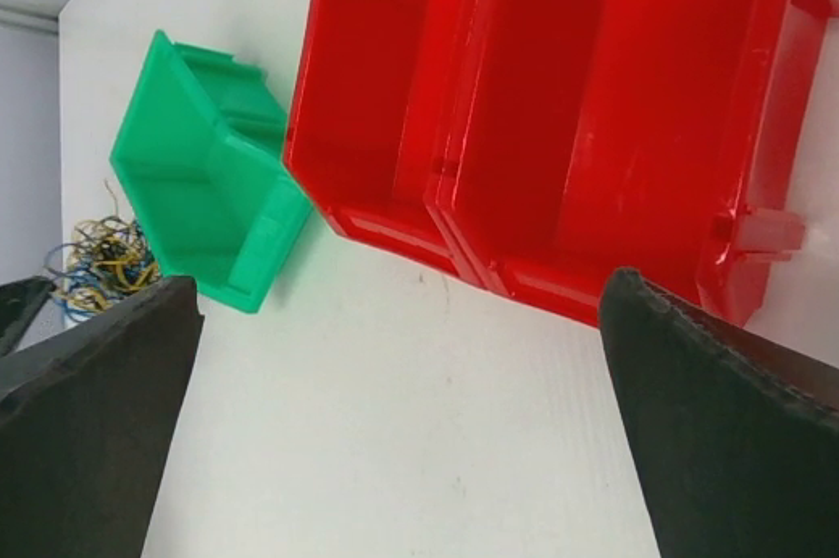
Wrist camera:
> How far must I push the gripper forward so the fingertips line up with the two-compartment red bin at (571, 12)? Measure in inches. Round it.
7 inches
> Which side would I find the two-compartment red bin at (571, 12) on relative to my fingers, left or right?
right
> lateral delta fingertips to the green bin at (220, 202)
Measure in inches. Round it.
left: 6 inches
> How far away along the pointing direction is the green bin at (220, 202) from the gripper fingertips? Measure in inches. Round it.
11 inches
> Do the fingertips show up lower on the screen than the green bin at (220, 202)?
yes
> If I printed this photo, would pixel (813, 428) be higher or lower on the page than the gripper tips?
lower
